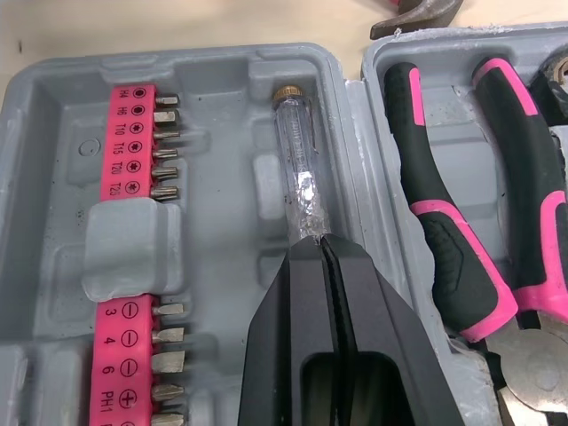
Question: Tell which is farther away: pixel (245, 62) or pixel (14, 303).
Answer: pixel (245, 62)

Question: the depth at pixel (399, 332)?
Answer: roughly 6.2 cm

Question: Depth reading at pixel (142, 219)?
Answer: roughly 10.9 cm

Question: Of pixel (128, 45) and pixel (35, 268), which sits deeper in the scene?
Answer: pixel (128, 45)

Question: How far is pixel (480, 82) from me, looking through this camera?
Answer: roughly 14.1 cm

